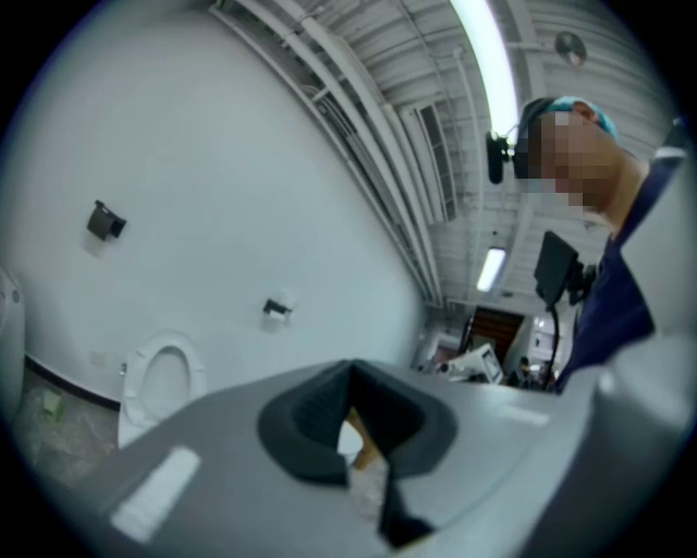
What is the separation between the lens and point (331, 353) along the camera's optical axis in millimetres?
1608

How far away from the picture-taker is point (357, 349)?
6.443ft

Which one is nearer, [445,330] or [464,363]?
[464,363]

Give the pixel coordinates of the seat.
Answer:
(161, 381)

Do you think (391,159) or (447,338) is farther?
(447,338)

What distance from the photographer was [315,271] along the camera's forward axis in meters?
1.318

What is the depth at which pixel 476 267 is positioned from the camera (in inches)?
91.55

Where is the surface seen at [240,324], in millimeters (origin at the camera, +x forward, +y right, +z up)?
(912, -696, -283)

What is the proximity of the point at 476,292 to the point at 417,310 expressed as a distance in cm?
134.2

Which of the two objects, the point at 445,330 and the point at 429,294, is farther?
the point at 445,330

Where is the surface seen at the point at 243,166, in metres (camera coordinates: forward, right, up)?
(0.769, -0.639, 0.682)

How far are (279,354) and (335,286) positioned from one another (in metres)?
0.762

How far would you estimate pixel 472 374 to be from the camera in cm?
19.9

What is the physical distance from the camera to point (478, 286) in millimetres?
2259

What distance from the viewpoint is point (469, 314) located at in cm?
374.1

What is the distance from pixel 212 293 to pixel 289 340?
2.176ft

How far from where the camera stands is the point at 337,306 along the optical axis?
61.99 inches

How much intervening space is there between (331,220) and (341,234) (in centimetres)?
17.0
